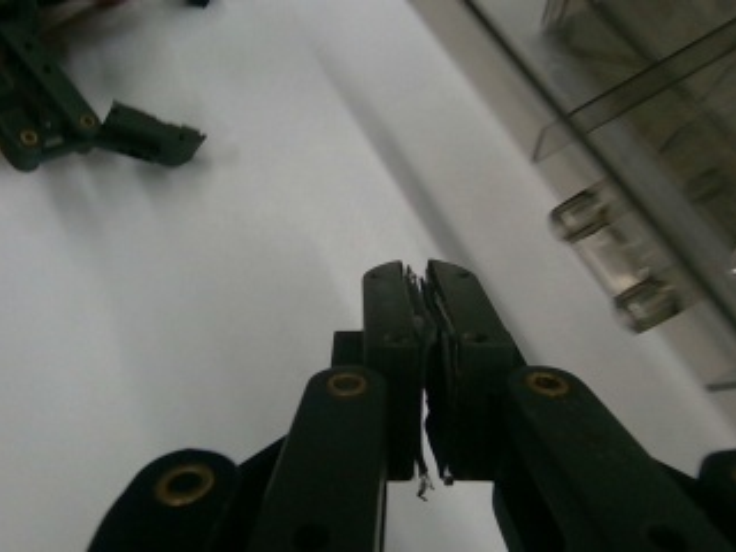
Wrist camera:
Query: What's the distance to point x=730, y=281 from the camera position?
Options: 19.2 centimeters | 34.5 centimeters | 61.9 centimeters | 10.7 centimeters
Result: 19.2 centimeters
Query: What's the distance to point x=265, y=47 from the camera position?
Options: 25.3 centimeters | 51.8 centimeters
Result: 25.3 centimeters
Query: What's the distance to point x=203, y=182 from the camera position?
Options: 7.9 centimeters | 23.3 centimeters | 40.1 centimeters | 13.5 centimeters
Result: 23.3 centimeters
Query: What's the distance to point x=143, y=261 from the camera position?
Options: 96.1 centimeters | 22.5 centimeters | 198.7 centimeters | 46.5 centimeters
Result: 22.5 centimeters
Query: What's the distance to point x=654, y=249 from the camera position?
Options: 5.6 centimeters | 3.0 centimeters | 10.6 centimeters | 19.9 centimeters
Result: 10.6 centimeters
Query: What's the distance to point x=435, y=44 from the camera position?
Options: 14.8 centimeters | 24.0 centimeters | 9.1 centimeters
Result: 24.0 centimeters
